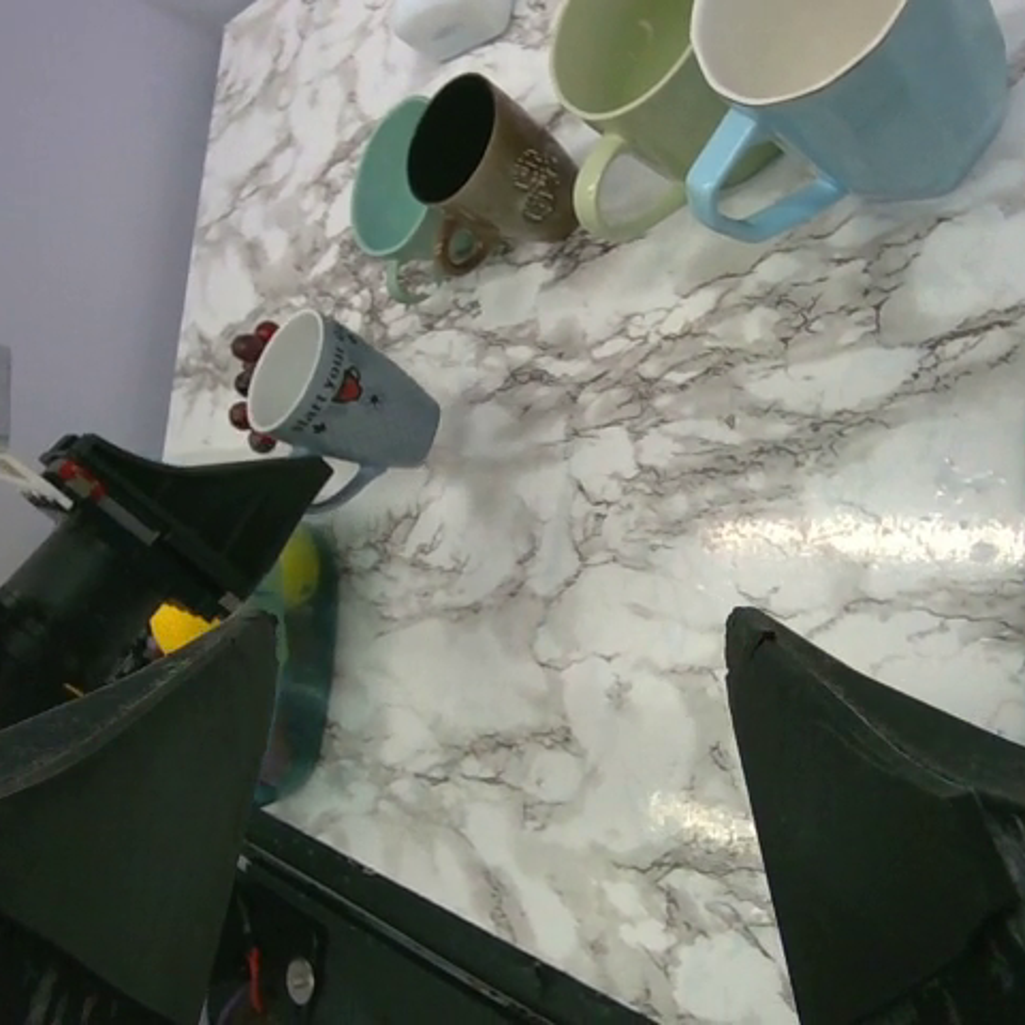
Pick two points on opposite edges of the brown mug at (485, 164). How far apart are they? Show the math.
Real span ~ 7.7 cm
Endpoints: (413, 189), (555, 142)
Span in pixels = sqrt((555 - 413)**2 + (189 - 142)**2) = 150 px
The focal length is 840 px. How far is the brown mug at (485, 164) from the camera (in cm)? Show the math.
Depth = focal length * real span / span in pixels = 840 * 7.7 / 150 = 43.1 cm
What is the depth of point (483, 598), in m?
0.482
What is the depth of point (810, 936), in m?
0.103
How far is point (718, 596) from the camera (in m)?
0.380
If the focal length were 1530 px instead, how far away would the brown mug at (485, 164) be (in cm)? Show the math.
Depth = focal length * real span / span in pixels = 1530 * 7.7 / 150 = 78.5 cm
